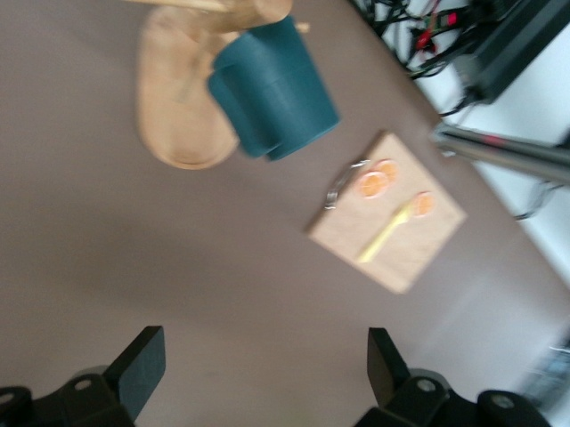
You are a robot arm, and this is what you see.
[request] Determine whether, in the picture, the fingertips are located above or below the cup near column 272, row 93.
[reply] below
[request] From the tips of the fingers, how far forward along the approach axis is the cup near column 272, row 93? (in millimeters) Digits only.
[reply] 122
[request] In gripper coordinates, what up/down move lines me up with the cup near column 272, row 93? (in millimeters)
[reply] 150 up
